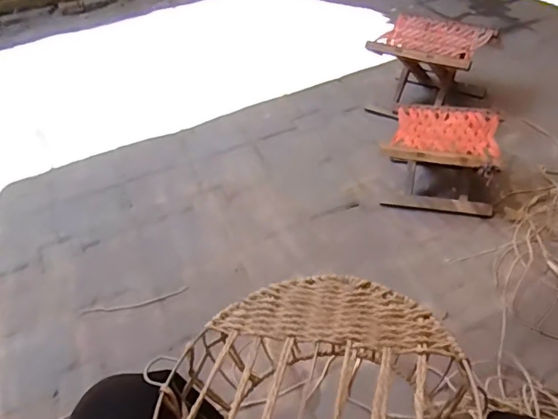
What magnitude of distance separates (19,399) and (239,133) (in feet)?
3.260

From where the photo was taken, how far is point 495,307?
3.475 ft

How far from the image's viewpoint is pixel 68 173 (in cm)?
155.8

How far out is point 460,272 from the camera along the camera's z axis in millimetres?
1147

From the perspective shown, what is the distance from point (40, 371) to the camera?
107.0cm

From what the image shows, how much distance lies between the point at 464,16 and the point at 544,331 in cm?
170.1

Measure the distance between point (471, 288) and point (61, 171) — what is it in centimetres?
121.1

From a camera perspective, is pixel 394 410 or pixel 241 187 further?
pixel 241 187

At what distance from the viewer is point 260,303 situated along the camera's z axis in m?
0.531

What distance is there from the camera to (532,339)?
992 mm

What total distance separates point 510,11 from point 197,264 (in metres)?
1.860

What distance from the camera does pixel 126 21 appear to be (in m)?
2.712

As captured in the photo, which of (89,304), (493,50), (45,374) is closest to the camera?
(45,374)

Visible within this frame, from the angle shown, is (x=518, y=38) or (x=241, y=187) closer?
(x=241, y=187)

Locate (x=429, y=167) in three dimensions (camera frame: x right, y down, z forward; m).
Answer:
(0.437, -0.121, 1.460)

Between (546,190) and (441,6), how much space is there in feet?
4.547

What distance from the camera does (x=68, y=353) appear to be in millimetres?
1094

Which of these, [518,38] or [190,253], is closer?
[190,253]

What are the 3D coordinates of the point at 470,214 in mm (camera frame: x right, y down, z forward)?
(491, 12, 1286)

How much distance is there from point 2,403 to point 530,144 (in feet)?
4.969

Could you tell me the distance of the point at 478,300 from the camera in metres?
1.082

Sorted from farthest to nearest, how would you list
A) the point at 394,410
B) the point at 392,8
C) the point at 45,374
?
the point at 392,8 → the point at 45,374 → the point at 394,410

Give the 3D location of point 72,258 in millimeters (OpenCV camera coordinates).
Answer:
(-516, 123, 1288)
